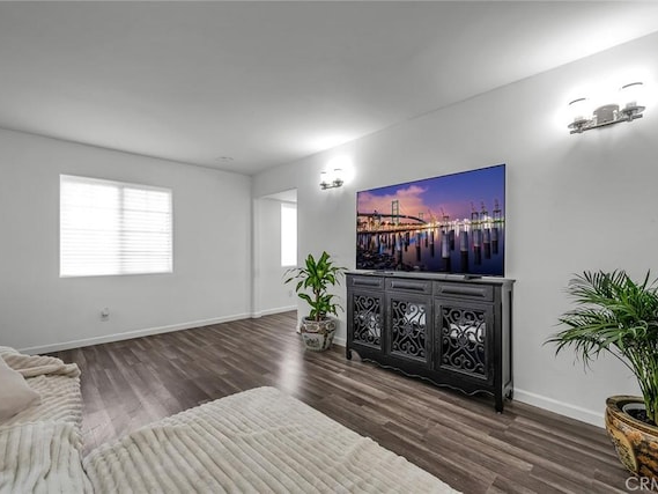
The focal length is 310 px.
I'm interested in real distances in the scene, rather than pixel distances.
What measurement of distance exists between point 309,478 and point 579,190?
2.56 meters

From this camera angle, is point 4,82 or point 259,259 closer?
point 4,82

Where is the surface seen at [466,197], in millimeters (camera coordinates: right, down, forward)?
(1263, -454, 2776)

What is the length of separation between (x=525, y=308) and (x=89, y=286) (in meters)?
5.09

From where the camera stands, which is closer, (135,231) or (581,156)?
(581,156)

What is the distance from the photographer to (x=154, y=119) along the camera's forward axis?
335 cm

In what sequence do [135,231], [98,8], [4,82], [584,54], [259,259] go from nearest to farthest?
[98,8] → [584,54] → [4,82] → [135,231] → [259,259]

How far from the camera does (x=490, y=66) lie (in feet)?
7.63

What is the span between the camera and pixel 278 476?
106 cm

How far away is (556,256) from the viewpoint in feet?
7.64

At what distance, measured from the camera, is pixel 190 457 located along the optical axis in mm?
1118

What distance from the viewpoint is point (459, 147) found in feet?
9.47

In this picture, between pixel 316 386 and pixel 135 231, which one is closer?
pixel 316 386

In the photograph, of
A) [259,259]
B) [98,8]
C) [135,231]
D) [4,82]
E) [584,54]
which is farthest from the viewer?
[259,259]

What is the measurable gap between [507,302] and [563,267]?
48cm

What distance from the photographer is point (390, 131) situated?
350 centimetres

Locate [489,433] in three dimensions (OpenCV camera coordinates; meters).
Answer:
(1.10, 1.27, 2.07)

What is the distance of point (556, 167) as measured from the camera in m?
2.33

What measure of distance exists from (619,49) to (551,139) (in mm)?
657

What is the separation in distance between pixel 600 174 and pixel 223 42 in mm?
2797

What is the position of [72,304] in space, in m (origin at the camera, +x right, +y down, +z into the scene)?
(-3.31, 0.75, 4.03)

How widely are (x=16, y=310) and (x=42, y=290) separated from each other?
0.30m

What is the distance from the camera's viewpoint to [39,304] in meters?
3.81
